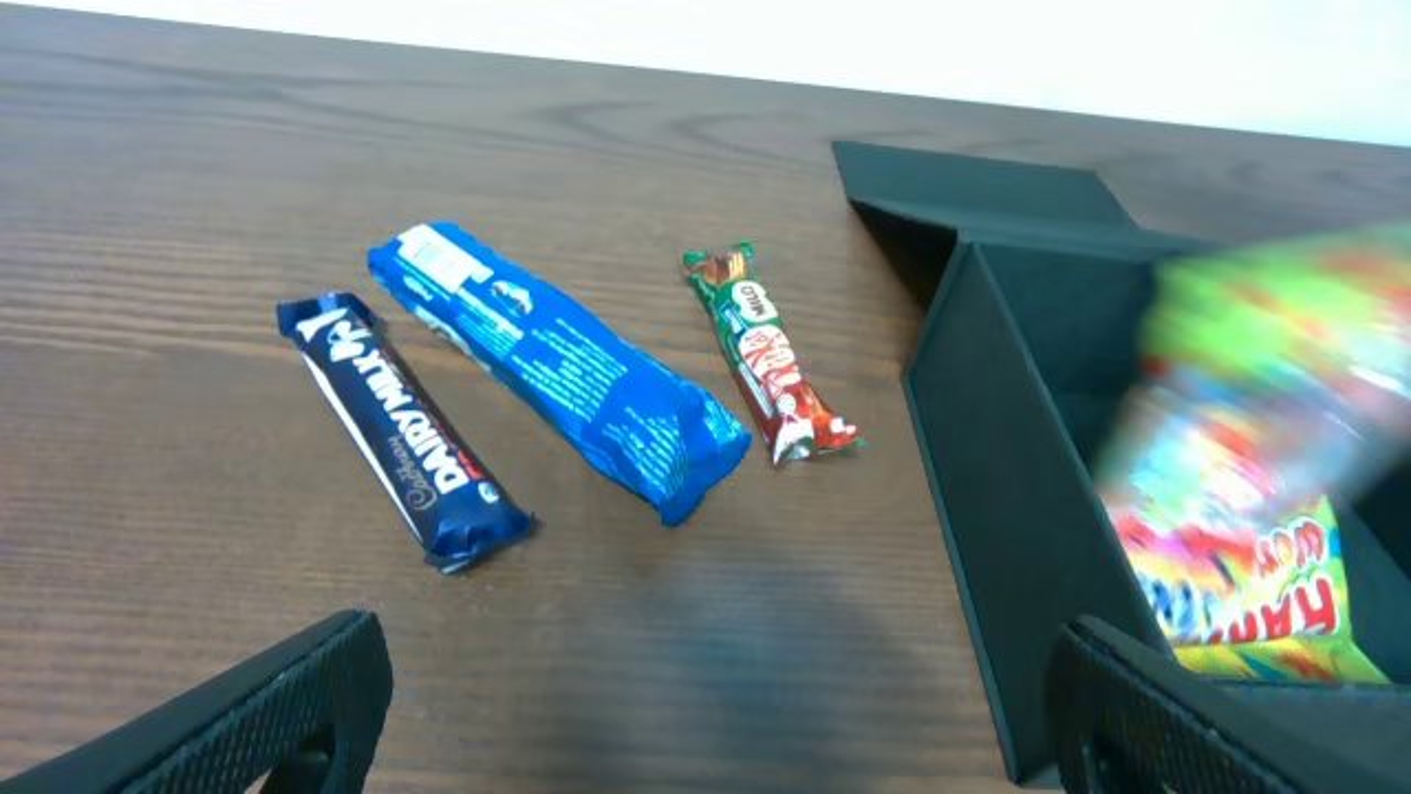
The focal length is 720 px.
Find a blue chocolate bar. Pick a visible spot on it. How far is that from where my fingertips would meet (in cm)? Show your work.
Where the fingertips would meet: at (703, 651), depth ~ 9.5 cm
Blue chocolate bar: at (658, 437), depth ~ 25.5 cm
Forward = object depth - fingertip depth = 25.5 - 9.5 = 16.0 cm
Right of the fingertips ~ -1.8 cm
Down from the fingertips ~ -1.9 cm
Distance = sqrt(forward**2 + right**2 + down**2) = sqrt(16.0**2 + (-1.8)**2 + (-1.9)**2) = 16.2 cm
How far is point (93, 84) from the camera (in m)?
0.437
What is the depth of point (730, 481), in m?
0.285
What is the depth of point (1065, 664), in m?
0.091
